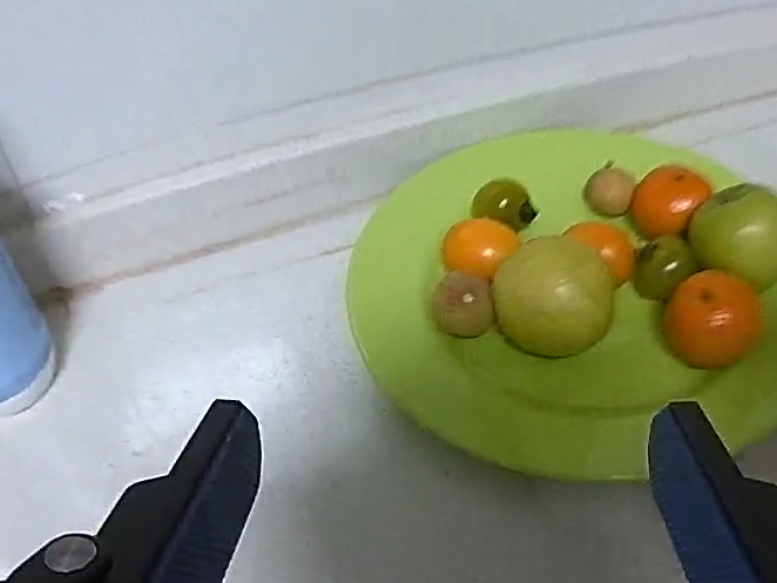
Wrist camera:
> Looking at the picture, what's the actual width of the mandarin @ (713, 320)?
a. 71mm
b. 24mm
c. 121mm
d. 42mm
d
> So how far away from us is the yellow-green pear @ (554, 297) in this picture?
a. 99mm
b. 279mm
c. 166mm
b
